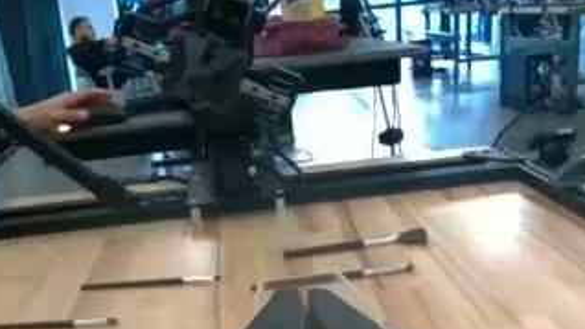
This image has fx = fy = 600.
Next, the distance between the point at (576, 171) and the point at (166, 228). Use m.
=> ~0.48 m.
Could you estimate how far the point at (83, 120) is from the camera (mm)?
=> ~1051 mm.
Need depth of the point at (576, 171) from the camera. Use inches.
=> ~28 in.
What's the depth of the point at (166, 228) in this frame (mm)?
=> ~713 mm.
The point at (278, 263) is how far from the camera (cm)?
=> ~60 cm.
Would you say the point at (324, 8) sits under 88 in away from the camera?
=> Yes.
